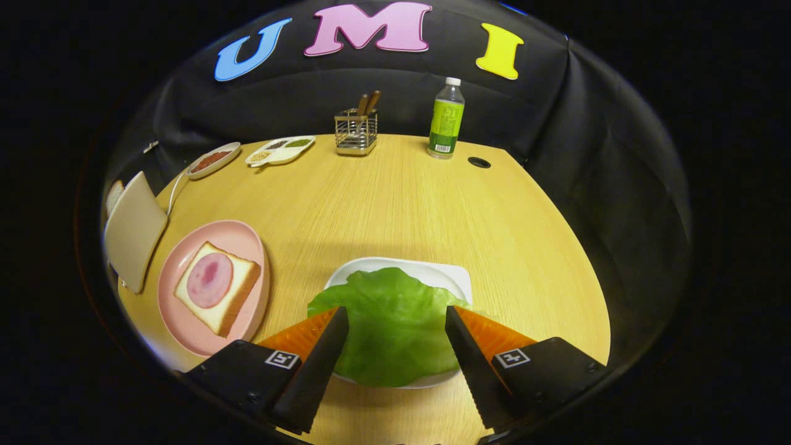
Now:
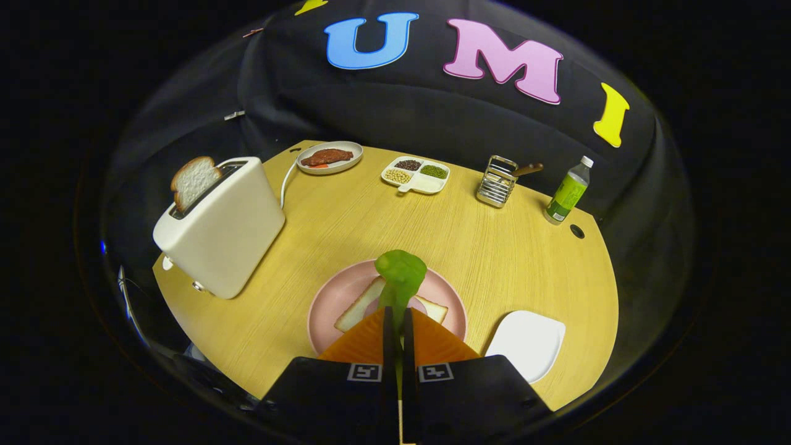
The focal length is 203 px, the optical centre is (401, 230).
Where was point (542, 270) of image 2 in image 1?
[417, 204]
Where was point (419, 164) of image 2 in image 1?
[286, 142]
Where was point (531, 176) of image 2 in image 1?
[416, 126]
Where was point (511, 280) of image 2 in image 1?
[362, 221]
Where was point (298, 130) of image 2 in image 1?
[200, 146]
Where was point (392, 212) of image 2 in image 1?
[246, 187]
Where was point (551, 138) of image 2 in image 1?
[426, 82]
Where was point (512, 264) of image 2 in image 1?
[366, 204]
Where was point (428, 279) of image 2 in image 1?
[246, 234]
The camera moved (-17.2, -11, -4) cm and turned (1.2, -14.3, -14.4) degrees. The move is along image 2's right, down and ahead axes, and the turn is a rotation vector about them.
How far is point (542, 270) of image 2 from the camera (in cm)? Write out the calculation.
In image 1: (417, 204)
Lens distortion: too large to triangulate
Estimated depth ≈ 31.9 cm
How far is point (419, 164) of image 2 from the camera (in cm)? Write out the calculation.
In image 1: (286, 142)
Lens distortion: too large to triangulate
Estimated depth ≈ 54.4 cm
